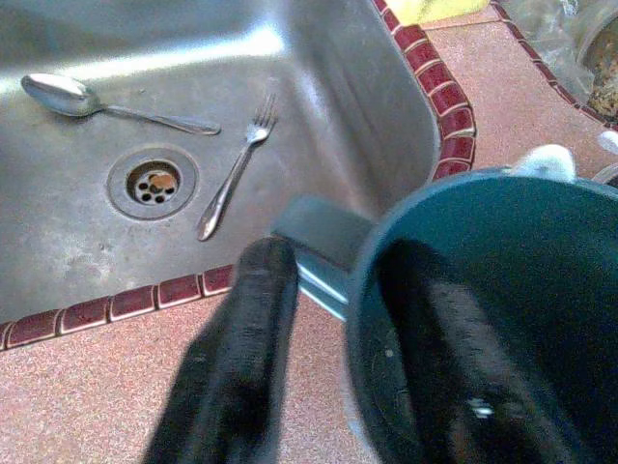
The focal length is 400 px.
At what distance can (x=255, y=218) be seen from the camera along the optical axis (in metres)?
0.36

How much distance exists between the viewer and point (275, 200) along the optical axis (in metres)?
0.37

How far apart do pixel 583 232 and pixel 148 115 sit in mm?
394

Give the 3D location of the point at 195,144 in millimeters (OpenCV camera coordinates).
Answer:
(-115, -85, 388)

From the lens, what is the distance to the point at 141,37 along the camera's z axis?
0.38m

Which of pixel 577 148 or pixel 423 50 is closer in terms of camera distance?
pixel 577 148

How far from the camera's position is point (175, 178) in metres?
0.38

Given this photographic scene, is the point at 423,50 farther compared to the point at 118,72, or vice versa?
the point at 118,72

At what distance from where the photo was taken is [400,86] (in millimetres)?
263

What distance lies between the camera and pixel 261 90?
1.352ft

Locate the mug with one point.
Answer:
(550, 280)

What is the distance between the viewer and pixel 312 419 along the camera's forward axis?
0.15 metres

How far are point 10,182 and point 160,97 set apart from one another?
161 mm

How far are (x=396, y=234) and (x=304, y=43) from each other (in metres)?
0.36

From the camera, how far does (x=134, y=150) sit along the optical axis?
383mm

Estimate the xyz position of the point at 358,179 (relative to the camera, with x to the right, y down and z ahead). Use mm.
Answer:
(45, -47, 363)

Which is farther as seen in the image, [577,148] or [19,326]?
[577,148]

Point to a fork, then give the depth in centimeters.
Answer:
(233, 174), 37.5 centimeters

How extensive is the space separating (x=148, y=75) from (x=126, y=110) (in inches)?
1.78

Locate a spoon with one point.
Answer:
(68, 95)
